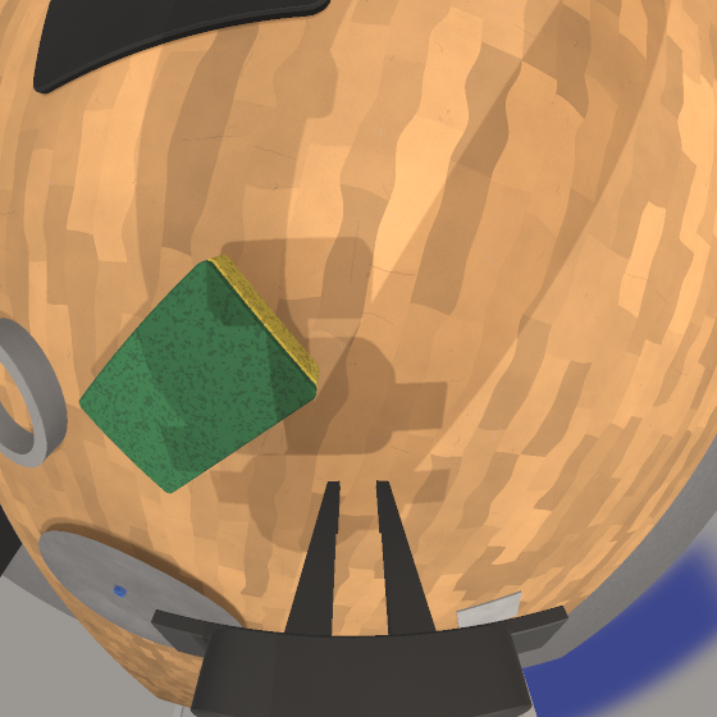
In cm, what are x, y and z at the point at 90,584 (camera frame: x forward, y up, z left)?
(24.2, -24.8, 29.4)

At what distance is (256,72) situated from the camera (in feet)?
0.34

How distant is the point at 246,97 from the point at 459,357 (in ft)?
0.49

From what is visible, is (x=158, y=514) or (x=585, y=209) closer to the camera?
(x=585, y=209)

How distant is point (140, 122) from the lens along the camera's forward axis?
0.11 meters

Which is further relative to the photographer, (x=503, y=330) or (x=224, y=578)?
(x=224, y=578)

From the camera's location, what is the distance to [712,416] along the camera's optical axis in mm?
194

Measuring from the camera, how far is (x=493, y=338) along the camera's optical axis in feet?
0.51

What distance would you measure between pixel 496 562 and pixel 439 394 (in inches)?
6.89

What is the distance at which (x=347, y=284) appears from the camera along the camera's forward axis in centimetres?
14.3

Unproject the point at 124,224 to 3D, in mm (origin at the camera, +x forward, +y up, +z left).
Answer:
(125, 61, 106)

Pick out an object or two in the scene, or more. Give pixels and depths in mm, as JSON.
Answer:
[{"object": "tile", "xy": [489, 611], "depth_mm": 267}, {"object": "plate", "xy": [140, 589], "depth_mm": 236}, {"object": "sponge", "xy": [200, 377], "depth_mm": 128}]

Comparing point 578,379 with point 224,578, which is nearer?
point 578,379

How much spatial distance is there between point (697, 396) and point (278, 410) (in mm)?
305

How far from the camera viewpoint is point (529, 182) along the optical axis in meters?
0.13

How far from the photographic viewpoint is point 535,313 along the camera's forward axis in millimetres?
151

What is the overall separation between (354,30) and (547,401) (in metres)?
0.20

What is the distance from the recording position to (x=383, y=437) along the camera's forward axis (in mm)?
174
